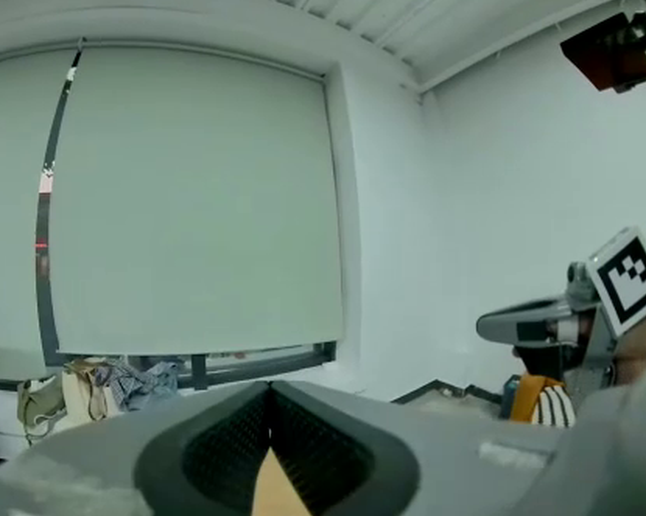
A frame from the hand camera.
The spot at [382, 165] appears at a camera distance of 1.50m.
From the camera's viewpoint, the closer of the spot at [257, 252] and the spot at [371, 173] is the spot at [257, 252].
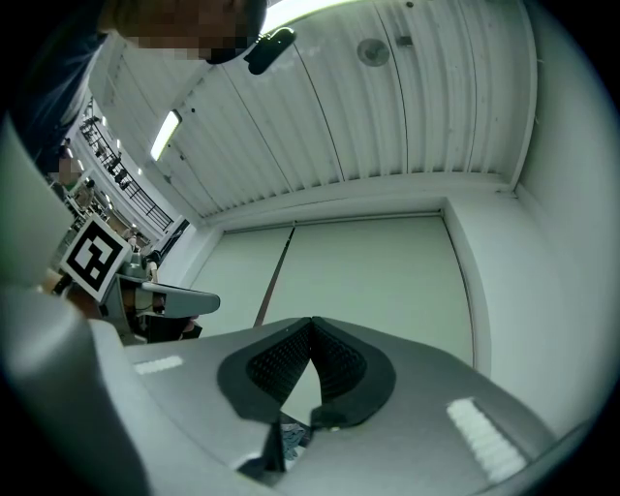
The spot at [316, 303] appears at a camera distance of 1.13m.
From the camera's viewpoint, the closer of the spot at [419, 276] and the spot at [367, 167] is the spot at [419, 276].
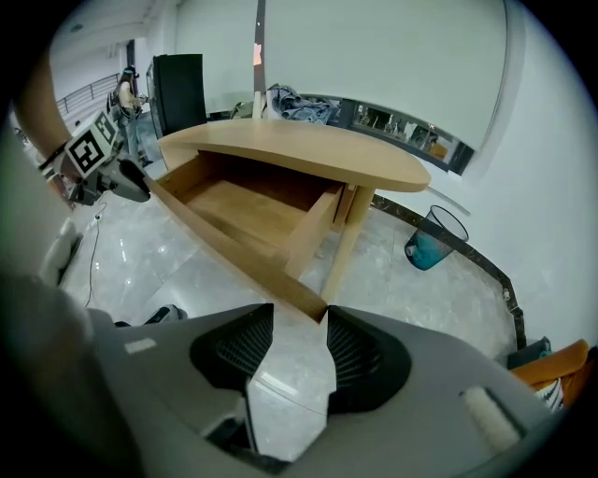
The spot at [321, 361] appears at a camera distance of 0.33m.
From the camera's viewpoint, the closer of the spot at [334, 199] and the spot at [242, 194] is the spot at [334, 199].
